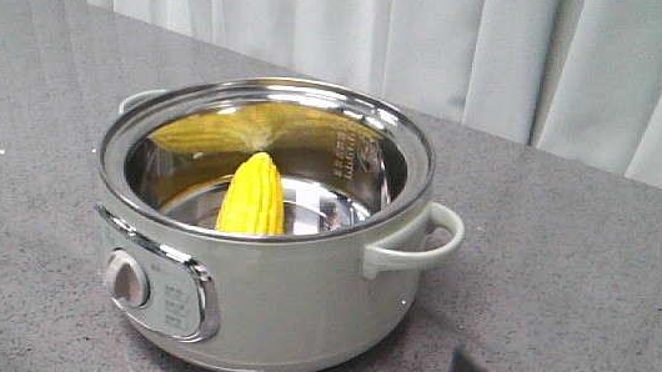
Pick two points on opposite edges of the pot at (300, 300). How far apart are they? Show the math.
Actual span ≈ 23.4 cm
Opposite edges: (98, 227), (462, 227)
Span in pixels = 462 − 98 = 364 px
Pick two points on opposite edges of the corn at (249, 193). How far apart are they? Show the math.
Actual span ≈ 4.2 cm
Opposite edges: (227, 193), (281, 193)
Span in pixels = 281 − 227 = 54 px
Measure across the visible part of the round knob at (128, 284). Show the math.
Actual span ≈ 3.8 cm
Opposite edges: (112, 254), (139, 306)
Span in pixels = √((139 − 112)² + (306 − 254)²) = 59 px
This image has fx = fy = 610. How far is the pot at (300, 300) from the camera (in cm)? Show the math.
Depth = focal length × actual span ÷ span in pixels = 610 × 23.4 ÷ 364 = 39.2 cm
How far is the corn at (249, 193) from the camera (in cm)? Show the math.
Depth = focal length × actual span ÷ span in pixels = 610 × 4.2 ÷ 54 = 47.4 cm
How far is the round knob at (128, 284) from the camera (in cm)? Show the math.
Depth = focal length × actual span ÷ span in pixels = 610 × 3.8 ÷ 59 = 39.3 cm
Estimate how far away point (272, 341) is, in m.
0.39
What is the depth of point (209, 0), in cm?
95.4
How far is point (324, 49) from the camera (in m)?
0.86
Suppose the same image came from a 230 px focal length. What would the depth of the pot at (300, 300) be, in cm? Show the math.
Depth = focal length × actual span ÷ span in pixels = 230 × 23.4 ÷ 364 = 14.8 cm
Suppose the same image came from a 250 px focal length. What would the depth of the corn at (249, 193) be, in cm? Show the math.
Depth = focal length × actual span ÷ span in pixels = 250 × 4.2 ÷ 54 = 19.4 cm
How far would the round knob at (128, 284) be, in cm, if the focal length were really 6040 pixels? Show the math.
Depth = focal length × actual span ÷ span in pixels = 6040 × 3.8 ÷ 59 = 389.0 cm
